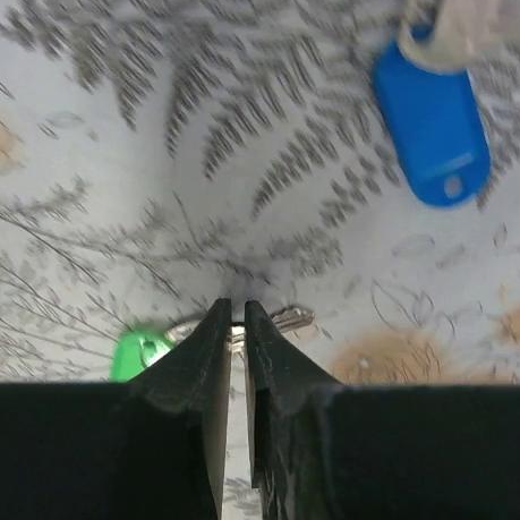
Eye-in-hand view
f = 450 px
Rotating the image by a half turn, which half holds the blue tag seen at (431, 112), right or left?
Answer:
left
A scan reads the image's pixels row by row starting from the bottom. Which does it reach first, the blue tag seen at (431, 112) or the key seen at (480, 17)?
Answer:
the blue tag
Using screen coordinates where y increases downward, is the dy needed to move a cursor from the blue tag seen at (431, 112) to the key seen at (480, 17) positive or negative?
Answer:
negative
